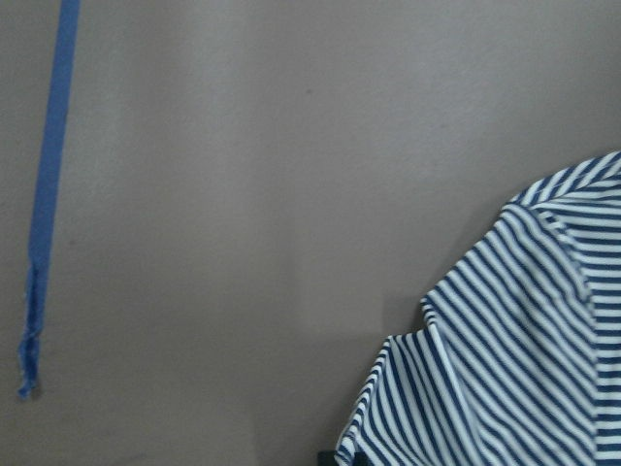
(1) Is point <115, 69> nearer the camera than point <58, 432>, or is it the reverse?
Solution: point <58, 432>
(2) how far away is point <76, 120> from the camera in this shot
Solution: 8.5 inches
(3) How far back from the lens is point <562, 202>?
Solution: 8.8 inches
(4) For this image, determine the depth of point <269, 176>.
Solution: 8.6 inches
